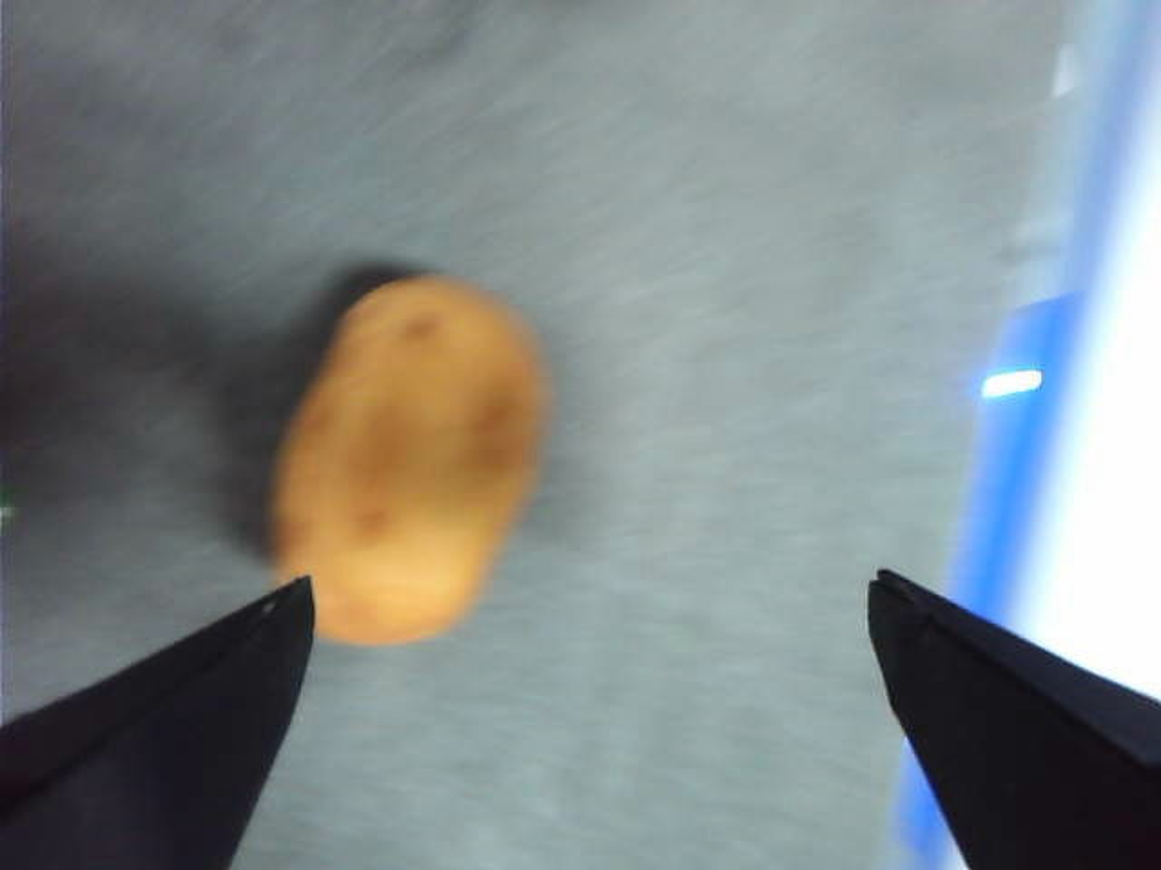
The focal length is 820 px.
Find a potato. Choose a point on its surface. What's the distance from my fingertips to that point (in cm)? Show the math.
Where the fingertips would meet: pixel (593, 602), depth ≈ 13.3 cm
Potato: pixel (409, 457), depth ≈ 18.7 cm
Ahead = object depth − fingertip depth = 18.7 − 13.3 = 5.4 cm
Right of the fingertips ≈ -4.2 cm
Down from the fingertips ≈ -2.2 cm
Distance = √(ahead² + right² + down²) = √(5.4² + (-4.2)² + (-2.2)²) = 7.2 cm
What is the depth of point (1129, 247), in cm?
28.5
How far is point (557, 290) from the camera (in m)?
0.247
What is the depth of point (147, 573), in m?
0.227
